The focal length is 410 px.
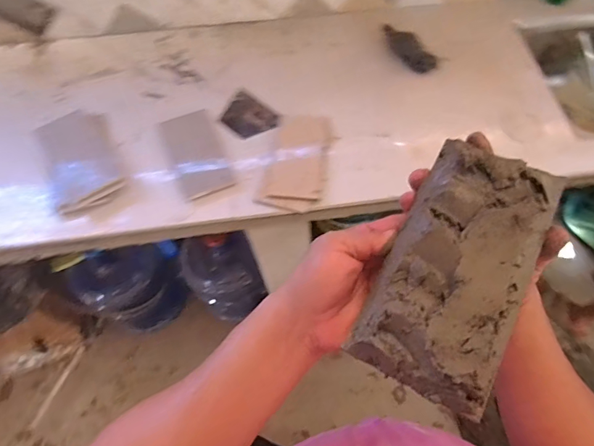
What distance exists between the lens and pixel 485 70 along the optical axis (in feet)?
2.905

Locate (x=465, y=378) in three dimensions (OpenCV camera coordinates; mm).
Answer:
(107, 98, 249)

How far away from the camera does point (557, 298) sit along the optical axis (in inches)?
54.23

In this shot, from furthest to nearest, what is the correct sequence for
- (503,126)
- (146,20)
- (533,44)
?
(533,44) > (146,20) > (503,126)

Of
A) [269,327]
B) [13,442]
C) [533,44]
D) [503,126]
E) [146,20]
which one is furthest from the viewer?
[13,442]

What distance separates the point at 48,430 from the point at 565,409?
1640 millimetres

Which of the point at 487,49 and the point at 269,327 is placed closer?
the point at 269,327

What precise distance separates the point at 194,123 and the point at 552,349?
75.4 centimetres

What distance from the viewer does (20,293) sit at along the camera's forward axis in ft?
3.774

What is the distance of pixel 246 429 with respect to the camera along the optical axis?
0.322m

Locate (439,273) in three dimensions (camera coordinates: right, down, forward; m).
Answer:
(0.101, 0.036, 0.280)

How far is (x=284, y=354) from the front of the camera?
1.040 feet

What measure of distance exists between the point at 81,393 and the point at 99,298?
1.468 feet

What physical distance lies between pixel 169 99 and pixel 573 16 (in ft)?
3.396

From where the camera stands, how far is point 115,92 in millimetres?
910

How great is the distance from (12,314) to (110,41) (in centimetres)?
76.5

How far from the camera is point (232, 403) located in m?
0.318

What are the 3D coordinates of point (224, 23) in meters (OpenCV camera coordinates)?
(-0.175, -0.491, 1.018)

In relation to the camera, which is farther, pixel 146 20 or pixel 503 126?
pixel 146 20

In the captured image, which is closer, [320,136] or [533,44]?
[320,136]

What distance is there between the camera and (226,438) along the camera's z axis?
0.318 m

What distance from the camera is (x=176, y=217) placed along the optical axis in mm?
780

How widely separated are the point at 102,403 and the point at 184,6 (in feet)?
4.306
